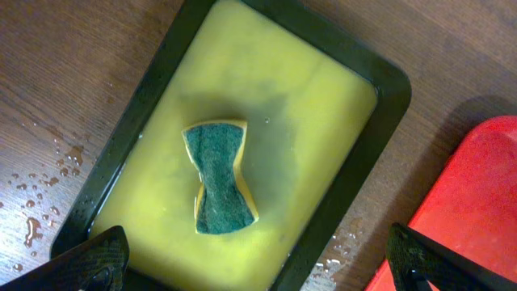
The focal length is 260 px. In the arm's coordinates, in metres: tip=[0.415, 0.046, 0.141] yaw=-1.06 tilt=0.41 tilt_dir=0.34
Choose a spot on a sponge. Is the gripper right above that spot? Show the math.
Sponge: pixel (224, 211)
Going straight down, the gripper lands at: (246, 175)
Gap right in the picture ~ -0.019 m
Gap up in the picture ~ -0.025 m
Picture right, in the arm's axes = (cos(yaw), sin(yaw)) = (cos(-1.06), sin(-1.06)) = (0.489, -0.872)
Picture up, in the arm's axes = (-sin(yaw), cos(yaw)) = (0.872, 0.489)
Move = gap right * picture right + gap up * picture up = -0.019 * (0.489, -0.872) + (-0.025) * (0.872, 0.489) = (-0.031, 0.004) m
Target = tip + move = (0.415, 0.046) + (-0.031, 0.004) = (0.384, 0.050) m
Length of the move = sqrt((-0.031)**2 + 0.004**2) = 0.031 m
Lined up (within 0.02 m)? 0.031 >= 0.02, so no
